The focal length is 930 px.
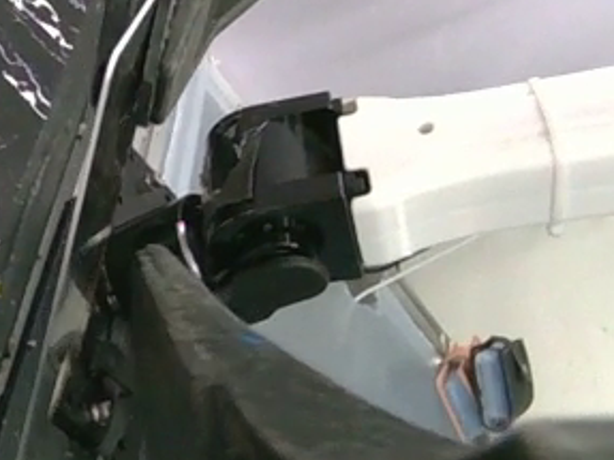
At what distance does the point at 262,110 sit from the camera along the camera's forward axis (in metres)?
0.460

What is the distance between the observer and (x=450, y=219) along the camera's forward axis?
43.3cm

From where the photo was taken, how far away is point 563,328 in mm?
2987

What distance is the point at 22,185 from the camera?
461 millimetres

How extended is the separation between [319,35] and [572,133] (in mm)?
345

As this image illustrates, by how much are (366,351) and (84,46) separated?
1.202 feet

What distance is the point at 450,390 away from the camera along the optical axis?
3.082 feet

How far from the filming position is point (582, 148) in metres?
0.420

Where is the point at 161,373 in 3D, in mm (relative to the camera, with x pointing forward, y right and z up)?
(107, -17, -16)

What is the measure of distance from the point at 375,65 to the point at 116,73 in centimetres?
62.6

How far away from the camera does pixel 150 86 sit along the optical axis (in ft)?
0.471

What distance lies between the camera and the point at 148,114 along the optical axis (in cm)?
14.7

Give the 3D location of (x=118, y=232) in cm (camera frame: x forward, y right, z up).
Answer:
(48.9, -9.9, -0.2)

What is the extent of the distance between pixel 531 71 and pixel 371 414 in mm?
702

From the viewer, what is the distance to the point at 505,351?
0.935m

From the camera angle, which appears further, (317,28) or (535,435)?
(317,28)

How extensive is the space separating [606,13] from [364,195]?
0.376m

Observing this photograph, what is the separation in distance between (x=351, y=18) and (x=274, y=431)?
26.48 inches

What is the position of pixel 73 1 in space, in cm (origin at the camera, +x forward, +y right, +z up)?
(58.2, -14.9, 14.9)
